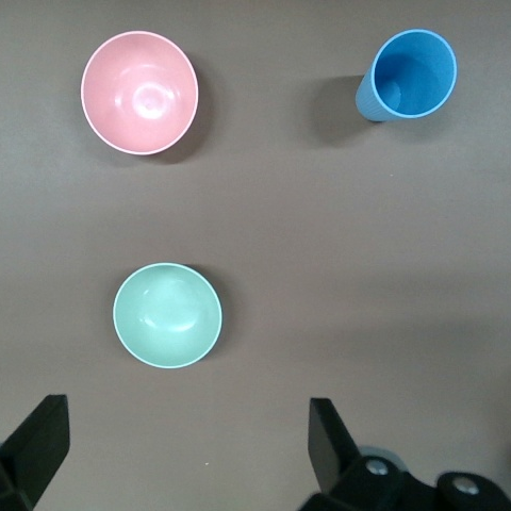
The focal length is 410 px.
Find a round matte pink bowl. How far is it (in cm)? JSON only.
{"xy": [139, 84], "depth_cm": 50.5}
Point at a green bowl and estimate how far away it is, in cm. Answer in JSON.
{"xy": [166, 306], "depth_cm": 55.1}
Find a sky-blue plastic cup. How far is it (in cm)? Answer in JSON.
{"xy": [410, 80], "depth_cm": 47.0}
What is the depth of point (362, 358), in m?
0.552
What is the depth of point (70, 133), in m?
0.529
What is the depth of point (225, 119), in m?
0.517
